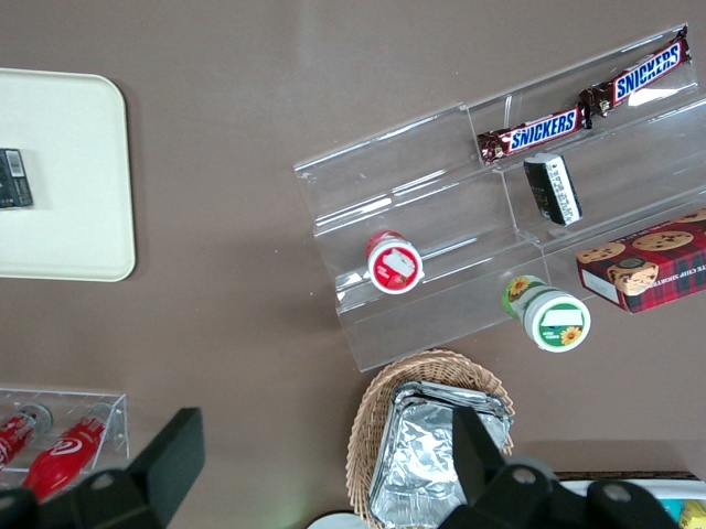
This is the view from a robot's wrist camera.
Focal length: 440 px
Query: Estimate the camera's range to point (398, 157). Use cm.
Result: Point (398, 157) appears at a camera distance of 55.7 cm.
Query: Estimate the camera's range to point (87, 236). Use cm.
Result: Point (87, 236) appears at a camera distance of 57.5 cm.
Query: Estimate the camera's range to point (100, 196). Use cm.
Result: Point (100, 196) appears at a camera distance of 56.4 cm.
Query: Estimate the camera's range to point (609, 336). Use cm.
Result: Point (609, 336) appears at a camera distance of 63.0 cm.
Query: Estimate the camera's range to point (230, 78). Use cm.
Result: Point (230, 78) appears at a camera distance of 53.4 cm.
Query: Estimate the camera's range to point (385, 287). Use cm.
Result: Point (385, 287) appears at a camera distance of 41.7 cm.
